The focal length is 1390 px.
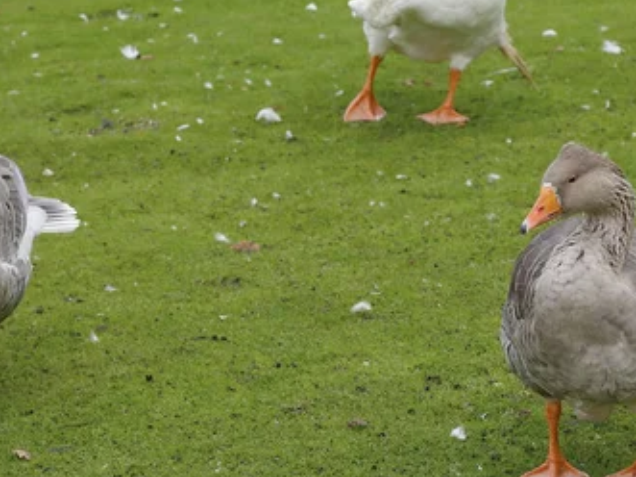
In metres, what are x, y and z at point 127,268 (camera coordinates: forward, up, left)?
(8.34, -0.18, 1.13)

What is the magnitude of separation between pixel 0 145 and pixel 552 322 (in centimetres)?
578

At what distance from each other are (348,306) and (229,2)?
6.23 meters

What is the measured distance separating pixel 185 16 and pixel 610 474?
310 inches

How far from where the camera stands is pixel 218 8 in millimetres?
13125

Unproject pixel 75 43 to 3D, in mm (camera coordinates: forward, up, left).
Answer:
(12211, 1691, 2093)

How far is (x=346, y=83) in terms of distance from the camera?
11197 mm

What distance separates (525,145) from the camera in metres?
9.84

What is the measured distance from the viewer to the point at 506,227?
8603 millimetres

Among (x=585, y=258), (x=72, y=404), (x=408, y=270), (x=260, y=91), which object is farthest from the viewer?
(x=260, y=91)

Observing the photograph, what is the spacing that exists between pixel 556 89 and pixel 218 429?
207 inches

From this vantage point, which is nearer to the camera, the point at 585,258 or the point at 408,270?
the point at 585,258

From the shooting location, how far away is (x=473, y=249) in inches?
328

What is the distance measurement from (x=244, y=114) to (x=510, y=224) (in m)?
2.76

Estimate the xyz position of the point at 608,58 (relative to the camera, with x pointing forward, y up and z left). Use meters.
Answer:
(11.29, 1.48, -2.39)

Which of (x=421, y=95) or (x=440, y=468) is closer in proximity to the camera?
(x=440, y=468)

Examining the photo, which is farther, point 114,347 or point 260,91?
point 260,91

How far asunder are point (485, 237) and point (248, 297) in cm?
157

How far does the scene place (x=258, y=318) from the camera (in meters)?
7.66

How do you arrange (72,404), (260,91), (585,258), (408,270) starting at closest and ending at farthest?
1. (585,258)
2. (72,404)
3. (408,270)
4. (260,91)

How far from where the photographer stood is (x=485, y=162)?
958 cm

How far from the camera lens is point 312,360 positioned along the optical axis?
7174mm

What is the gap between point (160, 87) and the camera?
11122 millimetres
